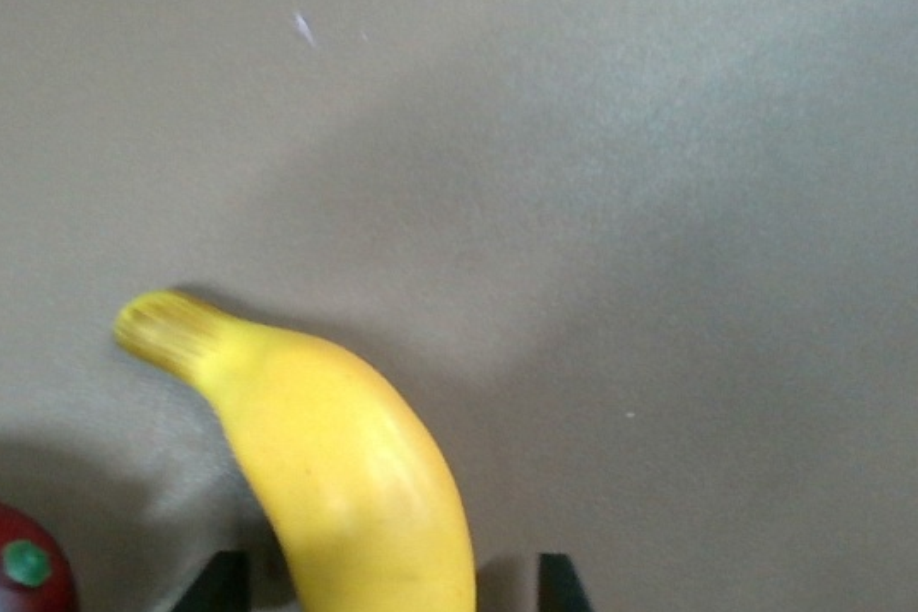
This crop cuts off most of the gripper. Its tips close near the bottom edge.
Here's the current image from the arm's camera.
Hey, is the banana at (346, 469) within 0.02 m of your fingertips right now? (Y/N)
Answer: N
